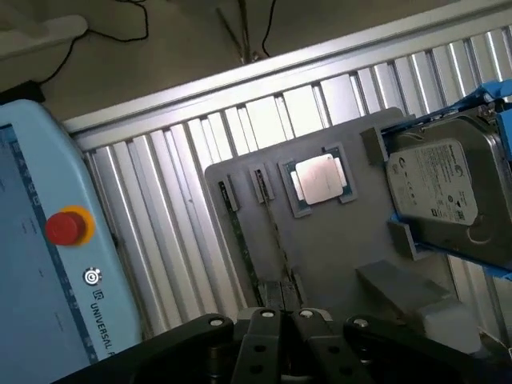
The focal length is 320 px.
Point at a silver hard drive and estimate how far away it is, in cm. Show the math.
Position in the image: (446, 167)
Opposite edges: (432, 121), (474, 258)
Size in the image = √((474 - 432)² + (258 - 121)²) = 143 px
Physical size ≈ 9.9 cm
Depth = focal length · physical size / size in the image = 320 · 9.9 / 143 = 22.2 cm
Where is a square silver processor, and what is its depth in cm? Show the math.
Position in the image: (318, 179)
Opposite edges: (294, 187), (343, 171)
Size in the image = √((343 - 294)² + (187 - 171)²) = 52 px
Physical size ≈ 5.0 cm
Depth = focal length · physical size / size in the image = 320 · 5.0 / 52 = 30.8 cm
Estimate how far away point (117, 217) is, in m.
0.33
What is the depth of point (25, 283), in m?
0.29
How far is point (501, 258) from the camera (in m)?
0.19
